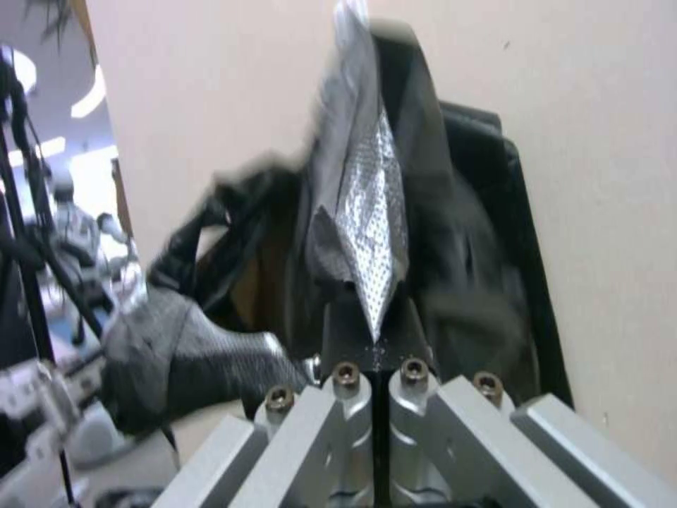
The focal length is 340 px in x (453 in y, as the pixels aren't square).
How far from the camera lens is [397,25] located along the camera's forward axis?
15.27 inches

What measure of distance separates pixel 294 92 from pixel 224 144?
0.146 metres

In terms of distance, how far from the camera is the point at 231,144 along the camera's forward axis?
21.02 inches

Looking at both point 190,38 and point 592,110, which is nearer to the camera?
point 592,110

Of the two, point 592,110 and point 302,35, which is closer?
point 592,110

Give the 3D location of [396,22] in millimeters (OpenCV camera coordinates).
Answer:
(65, -199, 389)

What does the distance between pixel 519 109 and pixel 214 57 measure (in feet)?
1.405

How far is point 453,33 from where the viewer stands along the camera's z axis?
1.198 feet

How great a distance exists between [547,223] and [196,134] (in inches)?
20.28

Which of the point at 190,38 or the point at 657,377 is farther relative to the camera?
the point at 190,38

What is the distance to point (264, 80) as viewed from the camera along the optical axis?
485 mm

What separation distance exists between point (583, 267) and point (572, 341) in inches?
2.46

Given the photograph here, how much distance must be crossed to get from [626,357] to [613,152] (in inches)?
6.12

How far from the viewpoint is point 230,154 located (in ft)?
1.767

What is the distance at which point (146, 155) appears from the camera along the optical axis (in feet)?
2.077

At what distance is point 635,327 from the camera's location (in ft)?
1.107

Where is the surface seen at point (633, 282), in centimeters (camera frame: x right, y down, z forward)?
(28.7, 2.0, 33.2)

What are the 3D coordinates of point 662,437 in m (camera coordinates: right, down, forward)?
(0.324, 0.137, 0.343)

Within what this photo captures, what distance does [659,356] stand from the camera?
33.3 centimetres

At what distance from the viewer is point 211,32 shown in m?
0.512

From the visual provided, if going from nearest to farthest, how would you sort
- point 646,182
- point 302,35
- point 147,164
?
point 646,182, point 302,35, point 147,164

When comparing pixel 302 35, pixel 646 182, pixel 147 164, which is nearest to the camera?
pixel 646 182

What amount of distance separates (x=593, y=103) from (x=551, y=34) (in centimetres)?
6.4
